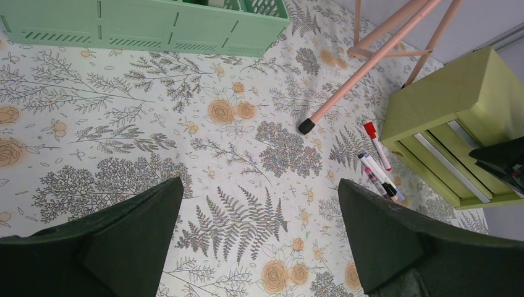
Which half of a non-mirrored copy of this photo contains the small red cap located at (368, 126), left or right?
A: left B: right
B: right
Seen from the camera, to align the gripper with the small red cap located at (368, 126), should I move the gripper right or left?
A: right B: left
A: right
